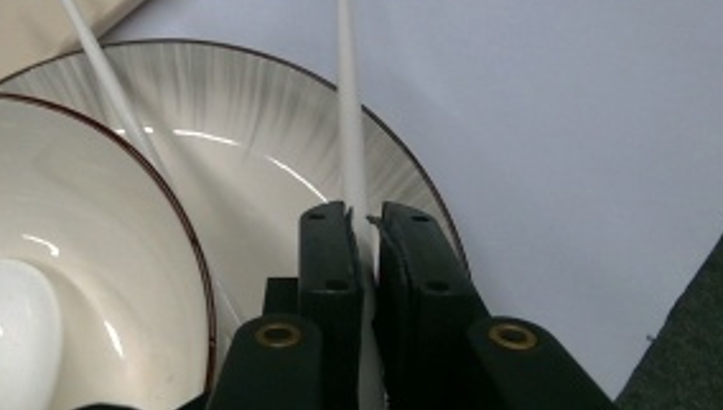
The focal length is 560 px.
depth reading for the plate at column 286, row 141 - 7.3 inches
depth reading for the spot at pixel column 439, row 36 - 9.0 inches
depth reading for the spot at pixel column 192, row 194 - 7.2 inches
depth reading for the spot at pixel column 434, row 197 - 6.4 inches
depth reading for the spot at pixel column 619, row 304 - 7.7 inches
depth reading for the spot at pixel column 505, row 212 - 8.0 inches
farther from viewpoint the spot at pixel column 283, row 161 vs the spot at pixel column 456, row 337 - the spot at pixel column 283, row 161
